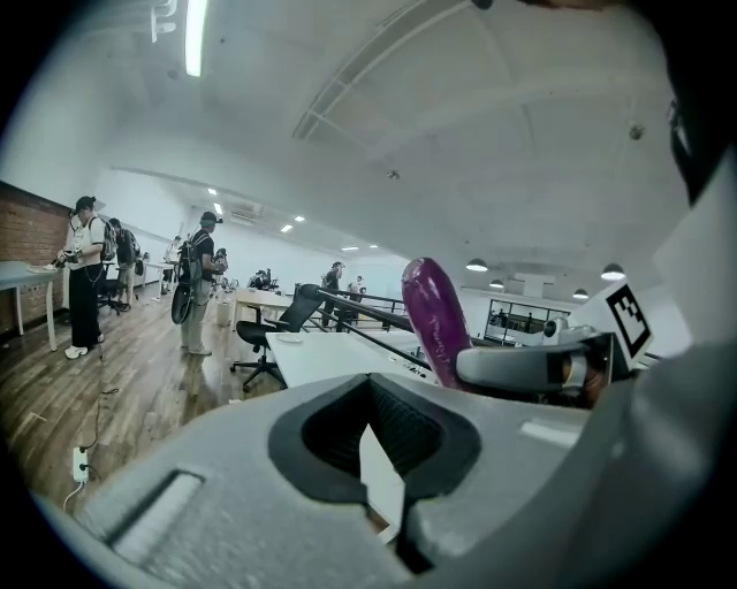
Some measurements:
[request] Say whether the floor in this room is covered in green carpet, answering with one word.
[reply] No
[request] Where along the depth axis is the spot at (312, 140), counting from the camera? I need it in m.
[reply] 2.29
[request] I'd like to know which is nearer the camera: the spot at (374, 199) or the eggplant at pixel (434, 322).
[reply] eggplant at pixel (434, 322)
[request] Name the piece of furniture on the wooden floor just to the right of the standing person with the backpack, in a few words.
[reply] black office chair
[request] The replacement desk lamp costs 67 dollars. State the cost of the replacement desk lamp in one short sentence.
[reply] The replacement desk lamp costs 67 dollars.
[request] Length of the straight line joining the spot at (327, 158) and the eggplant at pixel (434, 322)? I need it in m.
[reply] 3.47
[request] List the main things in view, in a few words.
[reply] eggplant, gripper, people, tables, office chair, power strip, lights
